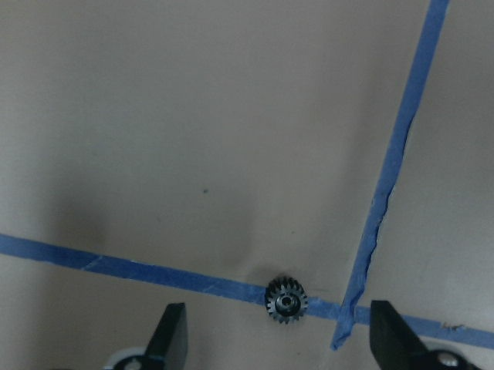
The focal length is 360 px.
For the fingers to line up with the bearing gear at [286, 300], the hand should shift seven millimetres to the right.
Projected onto the approach axis, the distance from the fingertips to the bearing gear at [286, 300] comes to thirty-one millimetres.
